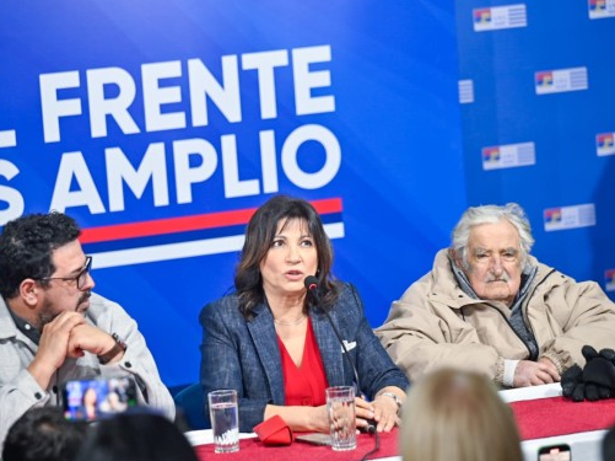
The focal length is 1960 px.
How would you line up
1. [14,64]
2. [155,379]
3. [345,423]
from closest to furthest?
1. [345,423]
2. [155,379]
3. [14,64]

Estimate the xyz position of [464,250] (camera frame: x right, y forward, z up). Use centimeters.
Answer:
(61, 763, -8)

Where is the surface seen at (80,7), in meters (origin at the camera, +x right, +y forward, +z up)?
(-0.91, 7.89, 0.89)

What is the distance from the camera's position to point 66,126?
7.93 m

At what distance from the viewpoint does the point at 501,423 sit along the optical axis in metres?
2.85

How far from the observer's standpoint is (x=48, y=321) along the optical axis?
6.22 m

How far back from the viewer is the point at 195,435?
558cm

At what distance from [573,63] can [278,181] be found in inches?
104

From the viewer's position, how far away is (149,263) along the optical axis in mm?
8112

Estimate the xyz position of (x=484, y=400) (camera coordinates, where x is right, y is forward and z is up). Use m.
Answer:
(0.26, 2.85, -0.25)

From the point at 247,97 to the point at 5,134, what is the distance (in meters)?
1.04

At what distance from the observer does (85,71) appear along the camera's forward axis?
26.0 feet

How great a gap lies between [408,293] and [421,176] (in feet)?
3.53

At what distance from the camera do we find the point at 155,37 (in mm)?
8047

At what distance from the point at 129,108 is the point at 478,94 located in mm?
2679

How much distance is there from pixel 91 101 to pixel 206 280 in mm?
904

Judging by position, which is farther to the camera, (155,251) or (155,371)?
(155,251)

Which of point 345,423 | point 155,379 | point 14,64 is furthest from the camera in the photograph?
point 14,64

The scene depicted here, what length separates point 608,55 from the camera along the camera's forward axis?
1036 cm

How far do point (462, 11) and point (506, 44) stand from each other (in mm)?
312

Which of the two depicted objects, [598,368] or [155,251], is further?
[155,251]

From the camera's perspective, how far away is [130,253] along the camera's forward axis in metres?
8.07

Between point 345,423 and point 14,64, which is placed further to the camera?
point 14,64
